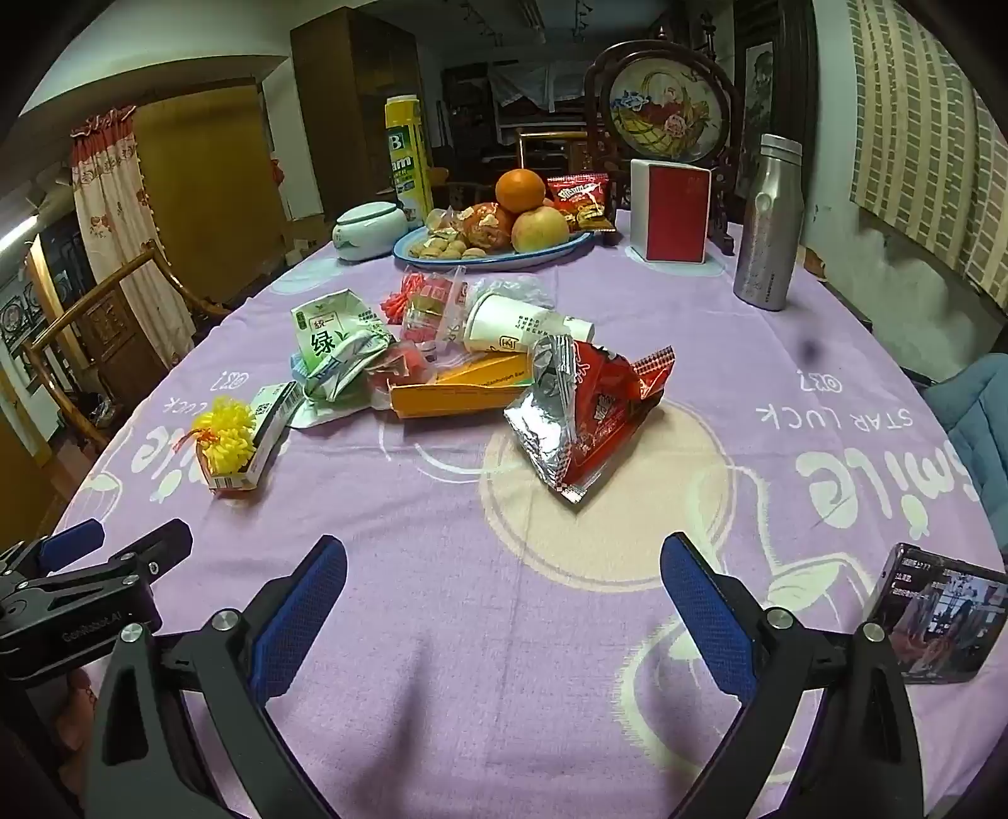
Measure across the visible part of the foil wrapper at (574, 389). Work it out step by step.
Physical size ≈ 8.1 cm
Endpoints: (528, 353), (632, 435)
Size in the image = √((632 - 528)² + (435 - 353)²) = 132 px
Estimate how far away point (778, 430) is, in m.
0.233
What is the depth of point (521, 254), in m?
0.455
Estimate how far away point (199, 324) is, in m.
1.462
